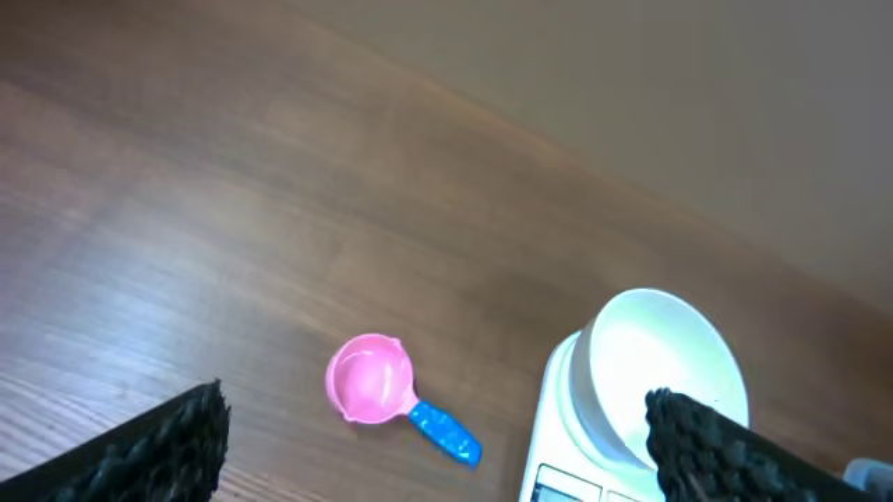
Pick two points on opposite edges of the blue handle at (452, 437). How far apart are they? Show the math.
Real size ≈ 7.7 cm
Endpoints: (414, 406), (479, 459)
Size in pixels = √((479 - 414)² + (459 - 406)²) = 84 px
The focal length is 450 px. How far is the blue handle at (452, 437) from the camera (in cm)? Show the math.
Depth = focal length · real size / size in pixels = 450 · 7.7 / 84 = 41.2 cm
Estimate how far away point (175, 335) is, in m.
0.382
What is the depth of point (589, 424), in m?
0.397
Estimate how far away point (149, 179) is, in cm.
43.2
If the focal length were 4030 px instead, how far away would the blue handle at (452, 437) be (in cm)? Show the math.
Depth = focal length · real size / size in pixels = 4030 · 7.7 / 84 = 369.4 cm
